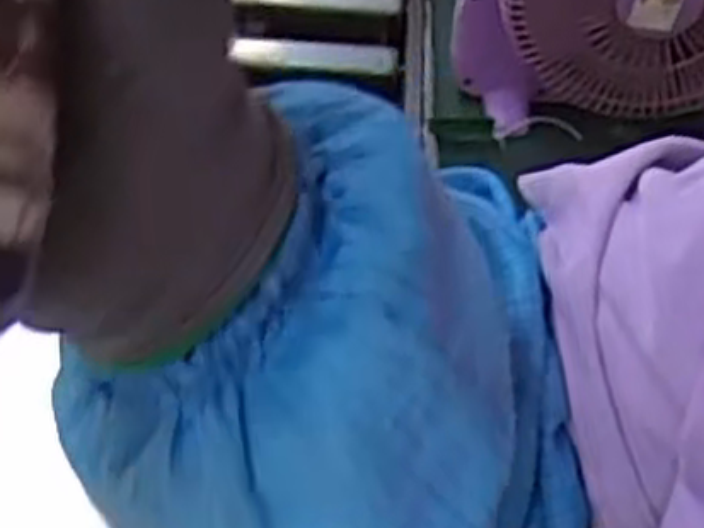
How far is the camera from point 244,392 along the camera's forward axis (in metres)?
0.252

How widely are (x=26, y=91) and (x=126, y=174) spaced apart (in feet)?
0.117

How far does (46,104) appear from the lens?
172mm

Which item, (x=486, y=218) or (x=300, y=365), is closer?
(x=300, y=365)

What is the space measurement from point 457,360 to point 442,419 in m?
0.012

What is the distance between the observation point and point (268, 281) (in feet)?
0.792

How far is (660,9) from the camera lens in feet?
3.487

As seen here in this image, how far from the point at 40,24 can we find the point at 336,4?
1.293 meters

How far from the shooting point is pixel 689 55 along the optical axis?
1098mm

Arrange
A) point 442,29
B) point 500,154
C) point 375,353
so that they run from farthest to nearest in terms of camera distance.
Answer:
point 442,29, point 500,154, point 375,353

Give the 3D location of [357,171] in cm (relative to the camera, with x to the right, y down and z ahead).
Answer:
(0.1, -2.0, 26.1)

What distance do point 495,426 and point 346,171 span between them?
2.49 inches

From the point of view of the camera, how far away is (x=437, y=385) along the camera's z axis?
252 millimetres

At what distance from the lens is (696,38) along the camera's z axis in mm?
1090

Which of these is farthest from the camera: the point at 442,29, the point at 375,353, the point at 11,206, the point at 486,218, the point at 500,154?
the point at 442,29

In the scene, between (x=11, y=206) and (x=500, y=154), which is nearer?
(x=11, y=206)

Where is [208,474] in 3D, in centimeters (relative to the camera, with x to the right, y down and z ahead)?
(-2.9, 4.2, 25.0)

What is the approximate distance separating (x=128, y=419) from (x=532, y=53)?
34.77 inches

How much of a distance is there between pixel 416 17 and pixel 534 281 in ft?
3.762

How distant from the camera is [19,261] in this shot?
0.557 ft

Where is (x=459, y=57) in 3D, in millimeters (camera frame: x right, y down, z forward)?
(100, -195, 1178)

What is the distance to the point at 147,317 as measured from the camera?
226 millimetres

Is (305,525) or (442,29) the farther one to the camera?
(442,29)
